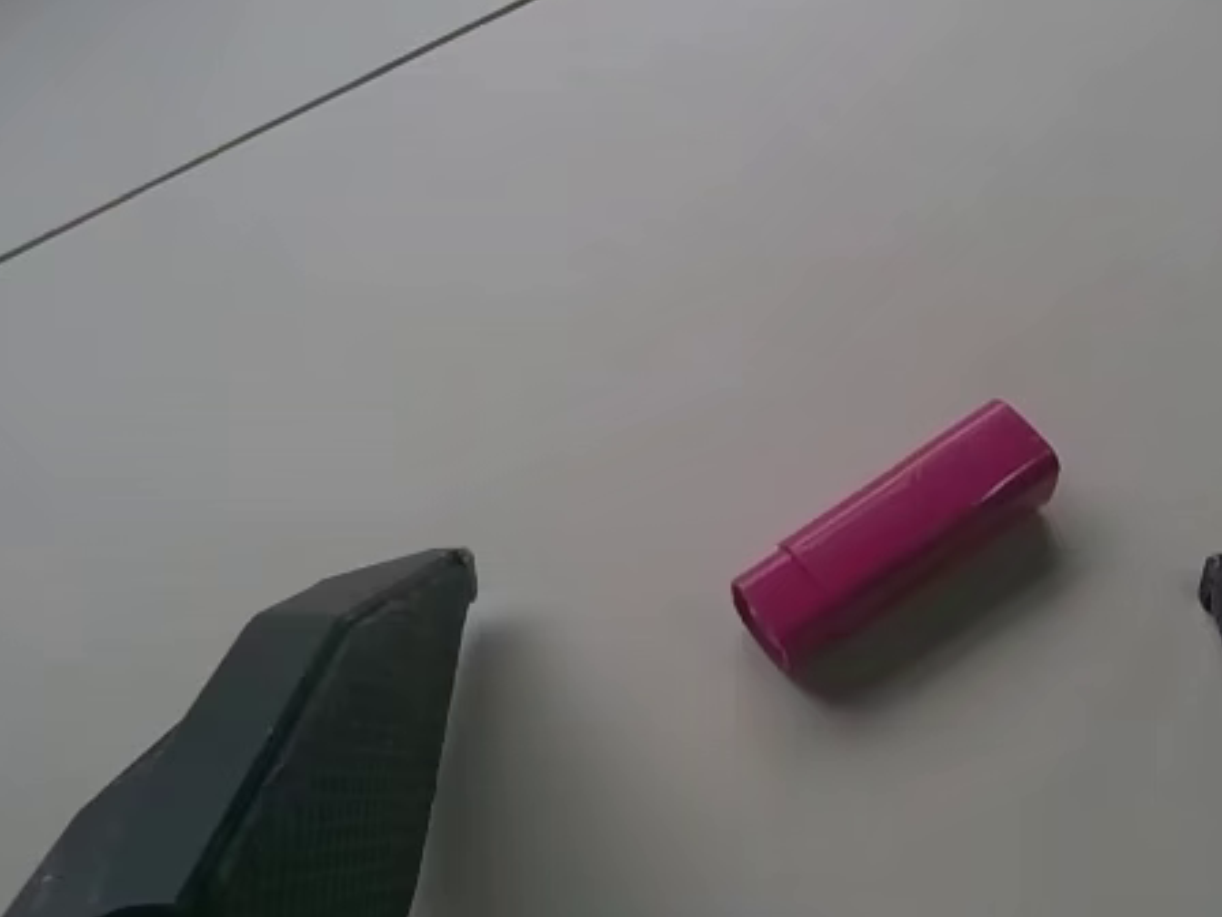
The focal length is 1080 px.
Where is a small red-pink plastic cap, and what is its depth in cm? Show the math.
Pixel: (988, 473)
Edge pixels: (751, 632), (1040, 436)
Size in pixels = sqrt((1040 - 751)^2 + (632 - 436)^2) = 349 px
True size: about 3.3 cm
Distance from the camera = focal length * true size / size in pixels = 1080 * 3.3 / 349 = 10.2 cm
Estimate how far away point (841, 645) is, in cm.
10.4
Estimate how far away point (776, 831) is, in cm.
9.7
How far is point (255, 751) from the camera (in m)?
0.062
